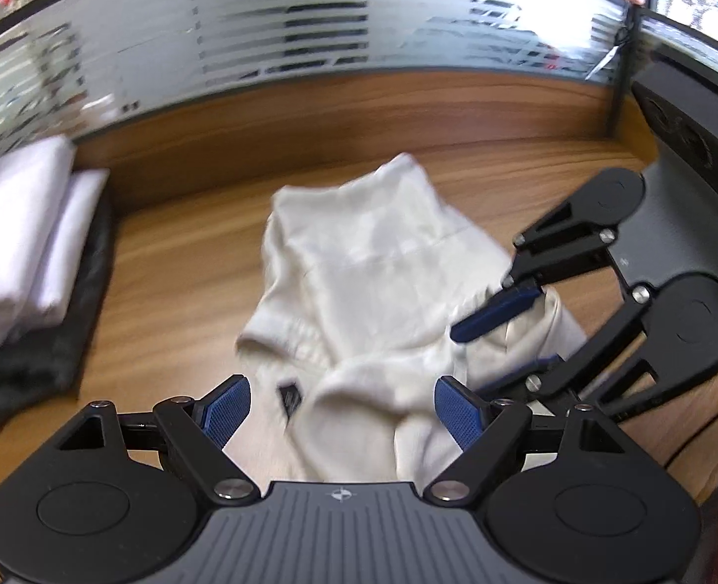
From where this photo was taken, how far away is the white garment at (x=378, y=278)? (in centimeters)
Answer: 34.9
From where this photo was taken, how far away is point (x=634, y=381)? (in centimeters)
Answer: 11.6
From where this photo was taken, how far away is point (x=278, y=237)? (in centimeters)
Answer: 38.1
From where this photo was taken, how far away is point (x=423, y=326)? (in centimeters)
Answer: 30.7
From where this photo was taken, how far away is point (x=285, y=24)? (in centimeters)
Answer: 36.6
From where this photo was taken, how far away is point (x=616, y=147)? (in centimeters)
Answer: 65.6
